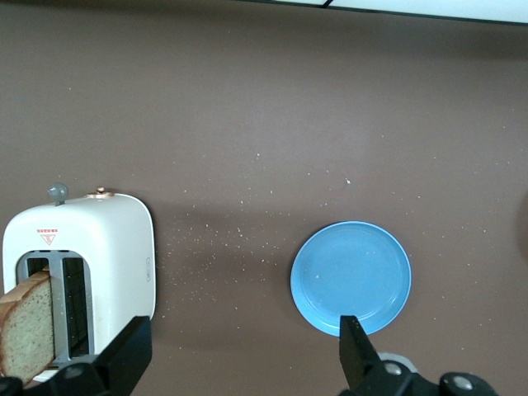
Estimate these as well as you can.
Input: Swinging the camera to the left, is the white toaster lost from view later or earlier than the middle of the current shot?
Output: later
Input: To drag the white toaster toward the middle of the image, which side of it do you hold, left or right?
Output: right
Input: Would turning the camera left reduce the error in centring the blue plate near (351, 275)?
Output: no
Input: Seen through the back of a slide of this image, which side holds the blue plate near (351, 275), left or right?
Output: left
